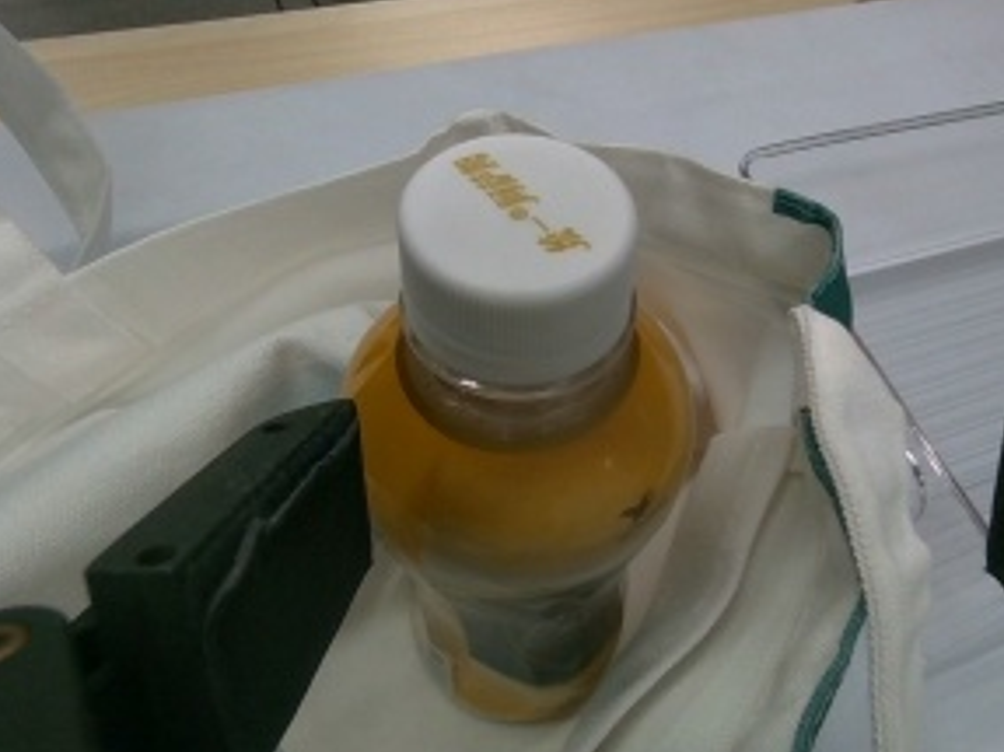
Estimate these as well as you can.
Input: Sweeping a ruler's edge bottom-to-top across the picture, which object does it meet first, the orange bottle at (519, 389) or the white cap at (515, 204)? Answer in JSON.
Output: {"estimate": "the orange bottle"}
Input: If you spun the picture half a turn, which of the white cap at (515, 204) or the orange bottle at (519, 389) would sit higher in the frame? Answer in JSON.
Output: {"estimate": "the orange bottle"}
